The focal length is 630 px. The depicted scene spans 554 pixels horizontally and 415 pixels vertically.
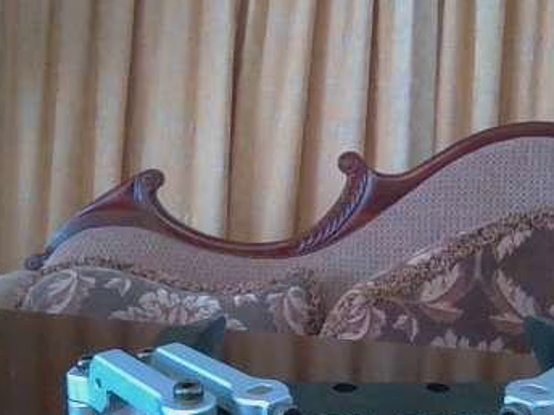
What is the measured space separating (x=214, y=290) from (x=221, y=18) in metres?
1.106

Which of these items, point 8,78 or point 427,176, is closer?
point 427,176

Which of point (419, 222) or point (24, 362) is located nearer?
point (24, 362)

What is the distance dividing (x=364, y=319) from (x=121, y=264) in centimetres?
62.4

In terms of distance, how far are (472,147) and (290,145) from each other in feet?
2.578

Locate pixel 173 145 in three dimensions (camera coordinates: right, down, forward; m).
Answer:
(-0.374, -0.230, 2.366)

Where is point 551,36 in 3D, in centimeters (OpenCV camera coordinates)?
(95.3, -59.6, 207.8)

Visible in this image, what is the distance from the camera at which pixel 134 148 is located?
2392 millimetres

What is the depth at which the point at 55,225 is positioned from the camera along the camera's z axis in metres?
2.468

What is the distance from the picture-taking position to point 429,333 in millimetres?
1353

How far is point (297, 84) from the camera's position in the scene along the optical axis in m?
2.238

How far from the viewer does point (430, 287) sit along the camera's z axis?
4.574 ft

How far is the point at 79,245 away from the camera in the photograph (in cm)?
178.7

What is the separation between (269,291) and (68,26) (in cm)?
142.7

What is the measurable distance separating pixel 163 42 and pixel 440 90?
3.347 feet

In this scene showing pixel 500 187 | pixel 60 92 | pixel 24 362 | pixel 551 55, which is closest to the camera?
pixel 24 362

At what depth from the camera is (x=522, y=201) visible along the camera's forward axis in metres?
1.529

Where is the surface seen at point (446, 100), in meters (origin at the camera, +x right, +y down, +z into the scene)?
(0.600, -0.377, 2.161)

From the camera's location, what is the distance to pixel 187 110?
234.4 cm

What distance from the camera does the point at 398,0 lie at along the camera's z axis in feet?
6.971

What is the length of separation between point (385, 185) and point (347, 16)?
0.789 meters

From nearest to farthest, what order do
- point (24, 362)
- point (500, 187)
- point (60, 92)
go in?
point (24, 362) → point (500, 187) → point (60, 92)
